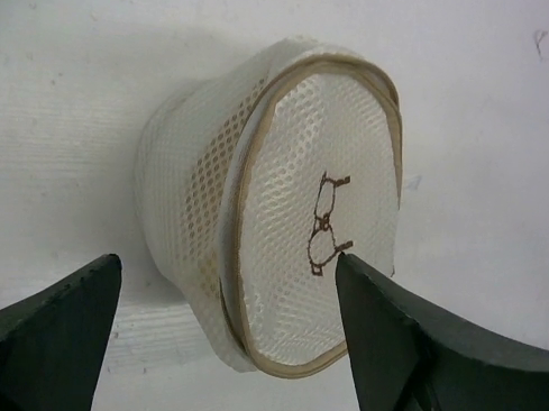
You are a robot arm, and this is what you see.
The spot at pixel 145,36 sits twenty-eight centimetres from the camera.
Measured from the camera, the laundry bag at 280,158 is nineteen centimetres away.
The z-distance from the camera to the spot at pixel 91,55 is twenty-six centimetres.
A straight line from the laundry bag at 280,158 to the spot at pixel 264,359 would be nine centimetres long.
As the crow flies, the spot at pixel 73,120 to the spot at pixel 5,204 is six centimetres.
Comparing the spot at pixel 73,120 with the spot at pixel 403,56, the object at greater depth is the spot at pixel 403,56.
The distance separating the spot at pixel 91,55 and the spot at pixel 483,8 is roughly forty-seven centimetres.
